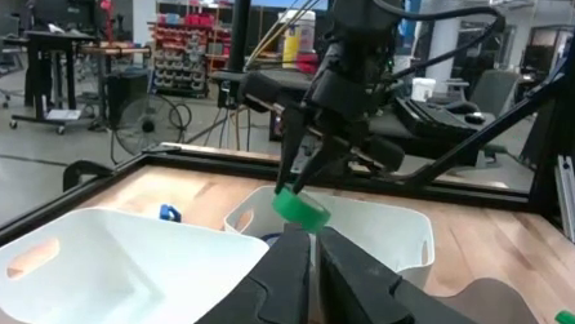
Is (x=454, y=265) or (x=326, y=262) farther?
(x=454, y=265)

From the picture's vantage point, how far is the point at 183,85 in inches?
158.28

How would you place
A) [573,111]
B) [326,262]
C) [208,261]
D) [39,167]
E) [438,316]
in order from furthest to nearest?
[39,167] > [573,111] > [208,261] > [326,262] > [438,316]

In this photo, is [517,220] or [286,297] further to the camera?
[517,220]

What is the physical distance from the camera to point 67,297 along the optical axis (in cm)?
36.2

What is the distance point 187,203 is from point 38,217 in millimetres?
189

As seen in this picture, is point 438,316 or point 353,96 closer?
point 438,316

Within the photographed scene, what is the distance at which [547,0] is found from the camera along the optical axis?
3.71 m

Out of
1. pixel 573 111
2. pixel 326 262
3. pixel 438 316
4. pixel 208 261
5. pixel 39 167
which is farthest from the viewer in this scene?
pixel 39 167

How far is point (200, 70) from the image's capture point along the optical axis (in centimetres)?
399.5

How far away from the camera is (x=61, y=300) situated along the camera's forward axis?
35.6 centimetres

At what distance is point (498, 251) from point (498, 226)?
84 millimetres

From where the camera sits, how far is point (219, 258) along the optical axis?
1.231ft

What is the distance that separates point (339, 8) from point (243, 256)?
0.767 feet

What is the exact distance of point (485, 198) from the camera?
0.70 meters

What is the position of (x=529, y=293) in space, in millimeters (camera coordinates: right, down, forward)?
(267, 146, 464)

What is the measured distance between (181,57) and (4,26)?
1.55 meters

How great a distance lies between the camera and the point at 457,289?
456 mm

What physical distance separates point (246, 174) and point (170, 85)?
3521mm

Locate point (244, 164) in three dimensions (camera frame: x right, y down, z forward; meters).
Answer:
(-0.079, 0.005, 0.761)

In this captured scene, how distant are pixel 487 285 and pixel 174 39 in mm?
3917

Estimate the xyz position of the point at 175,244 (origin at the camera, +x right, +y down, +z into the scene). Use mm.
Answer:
(-105, 77, 386)

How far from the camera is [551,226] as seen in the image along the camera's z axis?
642mm
